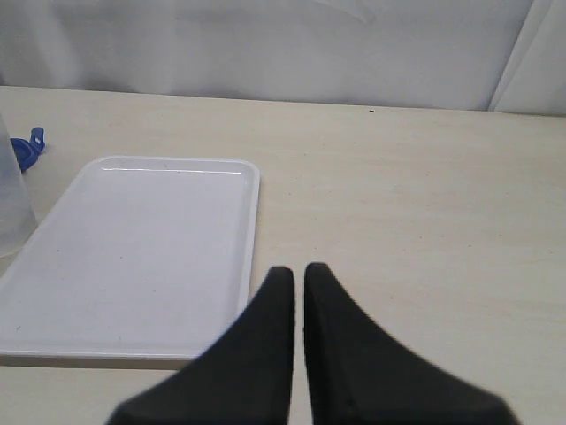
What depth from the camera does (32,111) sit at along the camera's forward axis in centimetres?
65.5

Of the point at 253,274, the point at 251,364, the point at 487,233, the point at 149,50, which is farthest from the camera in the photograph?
the point at 149,50

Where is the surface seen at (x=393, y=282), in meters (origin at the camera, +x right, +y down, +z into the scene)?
(0.097, 0.076, 0.381)

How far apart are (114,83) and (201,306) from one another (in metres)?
0.504

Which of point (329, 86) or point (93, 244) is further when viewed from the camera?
point (329, 86)

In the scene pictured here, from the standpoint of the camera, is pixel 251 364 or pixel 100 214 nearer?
pixel 251 364

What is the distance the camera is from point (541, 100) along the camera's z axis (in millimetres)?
649

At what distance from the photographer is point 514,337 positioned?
0.337 m

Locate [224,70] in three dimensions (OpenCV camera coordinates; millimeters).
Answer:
(-90, -195, 685)

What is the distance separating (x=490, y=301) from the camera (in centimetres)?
36.6

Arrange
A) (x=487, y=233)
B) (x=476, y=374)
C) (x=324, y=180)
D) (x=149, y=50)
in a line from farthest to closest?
(x=149, y=50) > (x=324, y=180) > (x=487, y=233) > (x=476, y=374)

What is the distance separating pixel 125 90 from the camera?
0.727 metres

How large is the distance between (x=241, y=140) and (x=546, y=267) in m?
0.379

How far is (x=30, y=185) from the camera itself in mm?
493

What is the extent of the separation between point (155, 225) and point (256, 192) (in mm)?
112

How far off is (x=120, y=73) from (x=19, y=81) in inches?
7.10

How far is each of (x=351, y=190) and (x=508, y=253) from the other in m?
0.167

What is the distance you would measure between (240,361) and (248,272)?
0.310m

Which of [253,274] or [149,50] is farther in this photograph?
[149,50]

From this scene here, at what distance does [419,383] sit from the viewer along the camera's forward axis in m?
0.060

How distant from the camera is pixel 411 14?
598 millimetres

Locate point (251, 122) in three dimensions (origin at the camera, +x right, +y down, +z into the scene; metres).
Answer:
(-0.044, -0.105, 0.636)

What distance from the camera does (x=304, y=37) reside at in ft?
2.085
